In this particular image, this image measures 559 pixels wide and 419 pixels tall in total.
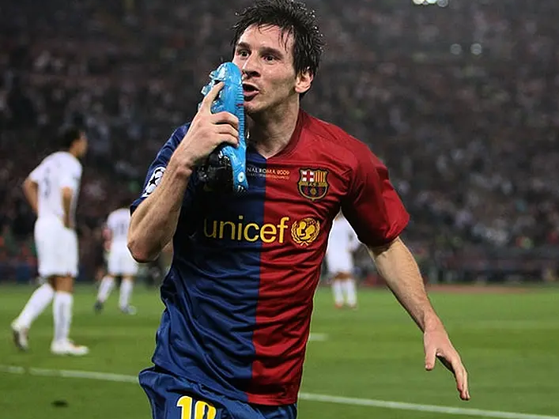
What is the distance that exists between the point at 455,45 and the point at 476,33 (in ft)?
3.89

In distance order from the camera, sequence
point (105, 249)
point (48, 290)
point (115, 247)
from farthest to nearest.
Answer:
point (105, 249)
point (115, 247)
point (48, 290)

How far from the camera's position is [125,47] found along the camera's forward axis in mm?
42856

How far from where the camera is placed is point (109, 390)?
10.2 meters

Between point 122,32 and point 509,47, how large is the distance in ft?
54.9

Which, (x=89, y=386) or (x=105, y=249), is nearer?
(x=89, y=386)

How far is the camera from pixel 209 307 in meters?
3.98

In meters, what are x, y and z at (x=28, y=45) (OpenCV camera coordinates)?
(-8.48, -5.53, 40.88)

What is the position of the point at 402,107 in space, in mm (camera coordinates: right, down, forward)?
(4706, -3907, 46448)

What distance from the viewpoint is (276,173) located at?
13.5 ft

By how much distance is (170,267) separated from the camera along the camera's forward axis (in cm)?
419

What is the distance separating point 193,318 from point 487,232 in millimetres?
39889

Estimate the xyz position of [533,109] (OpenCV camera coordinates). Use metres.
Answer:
(10.07, -3.97, 48.35)

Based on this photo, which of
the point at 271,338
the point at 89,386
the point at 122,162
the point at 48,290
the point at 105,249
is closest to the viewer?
the point at 271,338

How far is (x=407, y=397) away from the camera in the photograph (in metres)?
9.88

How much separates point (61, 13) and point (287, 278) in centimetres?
3990

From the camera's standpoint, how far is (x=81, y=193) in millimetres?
38429

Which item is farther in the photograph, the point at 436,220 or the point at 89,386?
the point at 436,220

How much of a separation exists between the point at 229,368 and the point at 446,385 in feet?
23.2

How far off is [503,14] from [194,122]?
49.5m

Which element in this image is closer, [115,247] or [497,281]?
[115,247]

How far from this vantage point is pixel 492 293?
32.1m

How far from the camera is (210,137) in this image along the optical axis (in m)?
3.49
